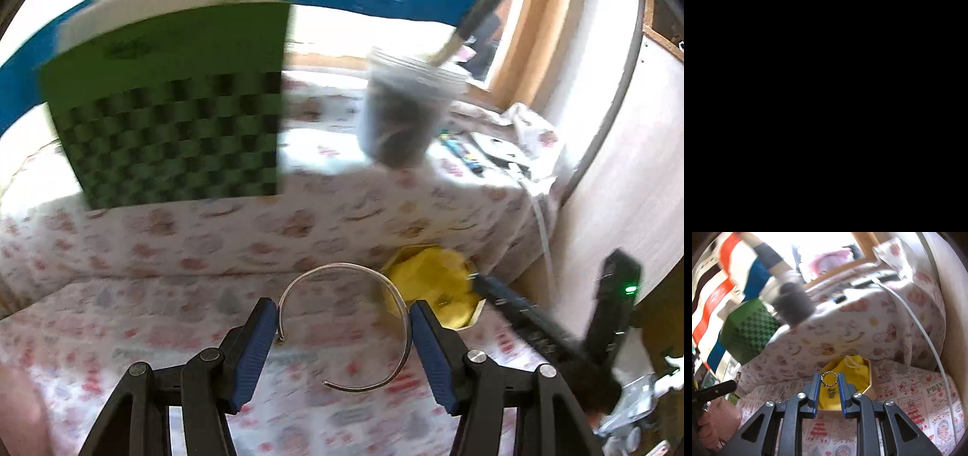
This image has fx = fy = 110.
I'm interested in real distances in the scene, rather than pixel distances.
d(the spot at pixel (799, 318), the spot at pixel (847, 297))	4 inches.
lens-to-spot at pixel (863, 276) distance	8 inches.
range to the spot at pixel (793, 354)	10 inches.
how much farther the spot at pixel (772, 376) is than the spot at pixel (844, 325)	6 inches.
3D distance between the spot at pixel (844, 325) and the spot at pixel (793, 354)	6 inches.
